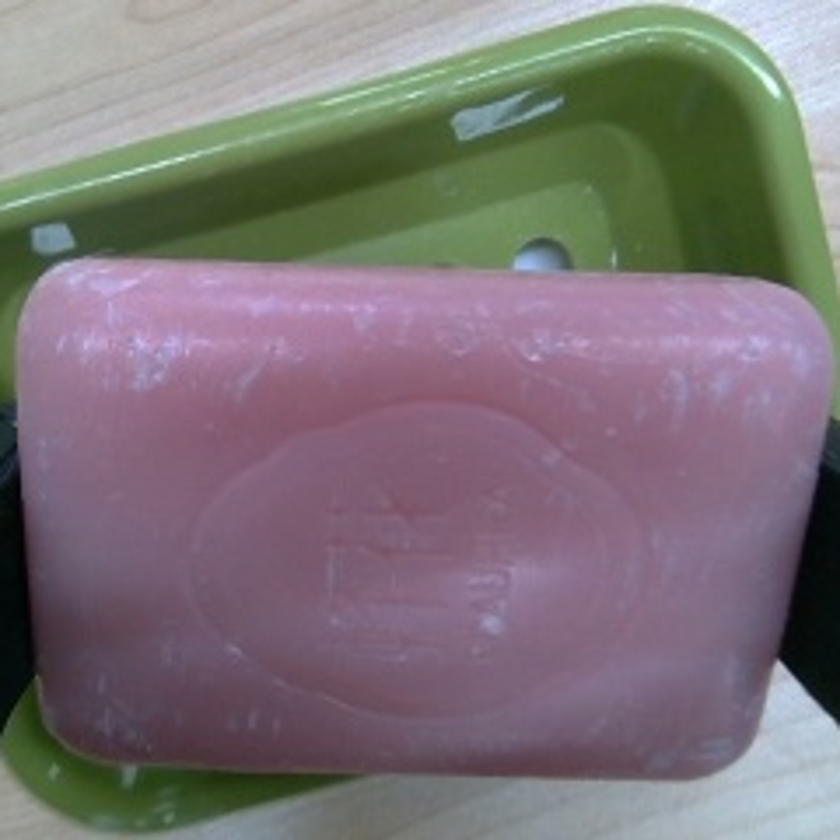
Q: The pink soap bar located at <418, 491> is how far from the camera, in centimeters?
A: 7.0 cm.
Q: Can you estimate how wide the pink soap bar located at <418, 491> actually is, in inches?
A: 2.0 in.
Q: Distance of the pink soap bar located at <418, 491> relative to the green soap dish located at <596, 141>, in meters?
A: 0.080 m.
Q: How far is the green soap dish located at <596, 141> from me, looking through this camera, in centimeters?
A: 12.0 cm.
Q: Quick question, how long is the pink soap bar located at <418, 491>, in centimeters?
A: 7.6 cm.
